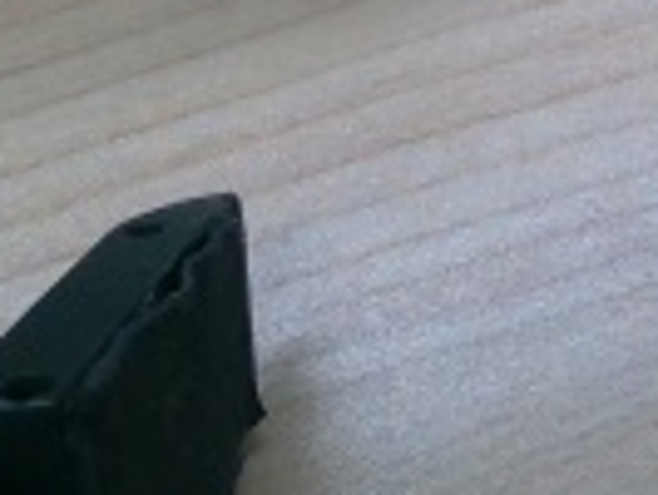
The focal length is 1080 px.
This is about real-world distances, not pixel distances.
How far apart, point to point, are pixel (190, 111) and pixel (314, 17)?
Approximately 1.9 centimetres.

How far away from the viewer does pixel (398, 433) sit?
Approximately 10.5 centimetres.

How far does the camera sit from pixel (625, 230)?
Approximately 11.1 centimetres.

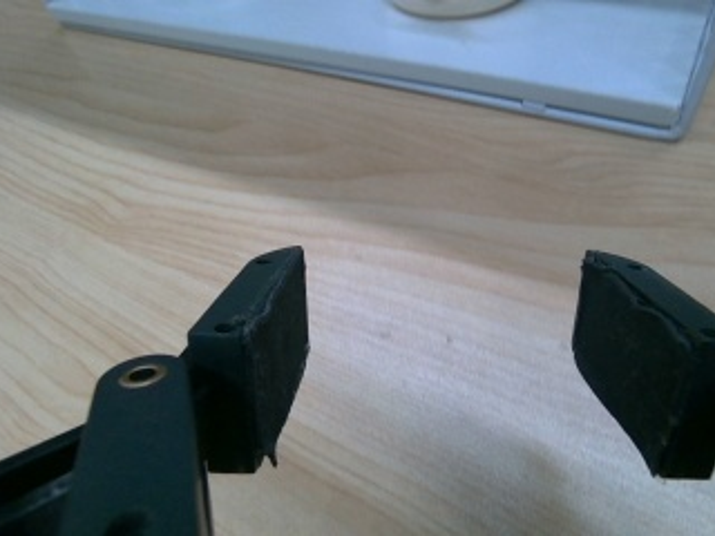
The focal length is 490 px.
How far apart, point to point, are pixel (512, 41) and pixel (327, 505)?
Approximately 20.5 centimetres.

How far away from the viewer does pixel (72, 61) sit?
Approximately 31.9 centimetres.

How far does the camera sit from pixel (512, 41)?
Approximately 21.7 centimetres.

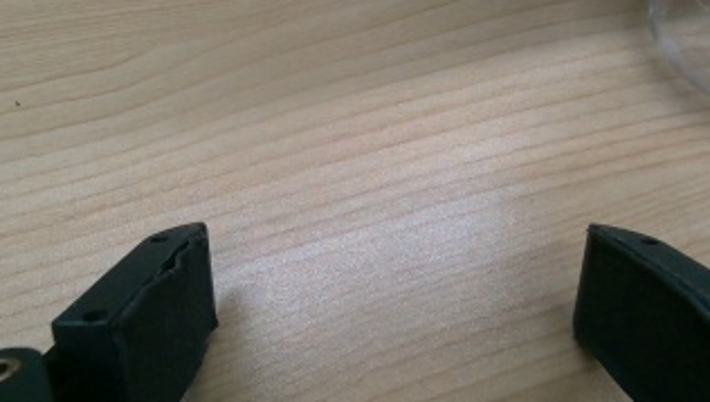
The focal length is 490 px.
How far apart, point to point, are pixel (97, 66) and pixel (302, 90)?
Approximately 6.1 centimetres.

How far away from the viewer does pixel (252, 358) sit?
Approximately 9.8 centimetres.

How far does the camera sit from pixel (538, 221)?
Approximately 11.6 centimetres.

